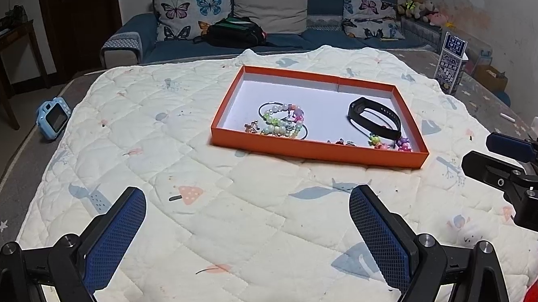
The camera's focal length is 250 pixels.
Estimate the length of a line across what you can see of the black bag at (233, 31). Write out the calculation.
Physical size ≈ 40.5 cm
Endpoints: (206, 30), (265, 34)
Apparent size = √((265 - 206)² + (34 - 30)²) = 59 px
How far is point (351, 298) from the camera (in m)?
0.16
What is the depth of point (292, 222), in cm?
23.3
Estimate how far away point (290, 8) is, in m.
1.84
